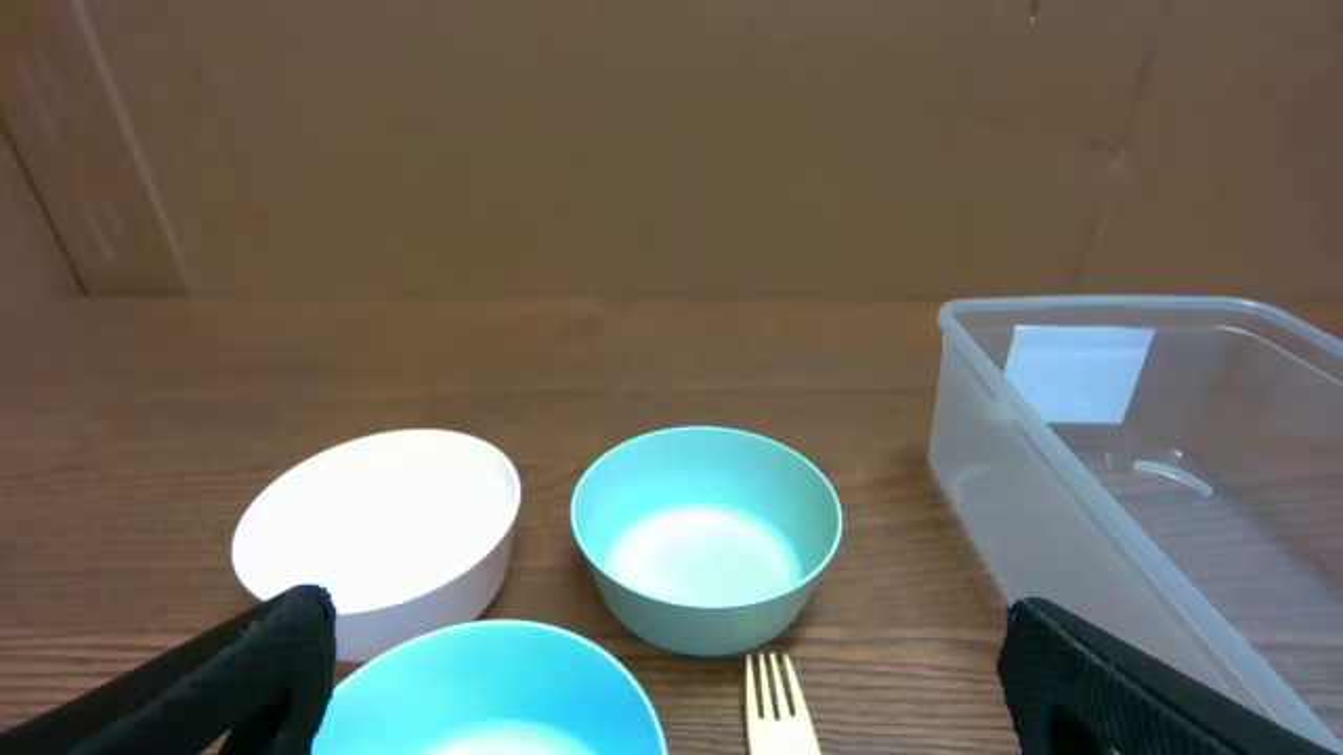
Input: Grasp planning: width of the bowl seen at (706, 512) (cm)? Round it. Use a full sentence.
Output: The estimated width of the bowl seen at (706, 512) is 12 cm.
